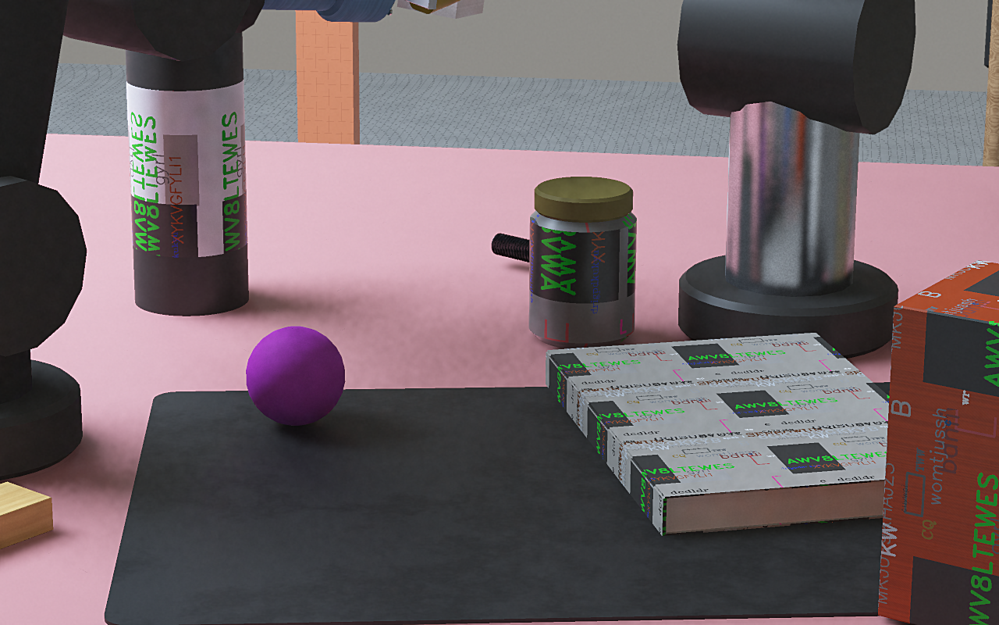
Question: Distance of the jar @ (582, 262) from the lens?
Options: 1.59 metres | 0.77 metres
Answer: 1.59 metres

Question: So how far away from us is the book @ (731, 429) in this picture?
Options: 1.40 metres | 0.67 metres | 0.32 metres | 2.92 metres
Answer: 1.40 metres

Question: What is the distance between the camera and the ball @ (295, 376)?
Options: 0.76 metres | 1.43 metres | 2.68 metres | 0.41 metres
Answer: 1.43 metres

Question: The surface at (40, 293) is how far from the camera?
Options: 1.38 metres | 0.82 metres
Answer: 1.38 metres

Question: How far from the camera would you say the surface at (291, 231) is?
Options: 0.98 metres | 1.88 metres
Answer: 1.88 metres

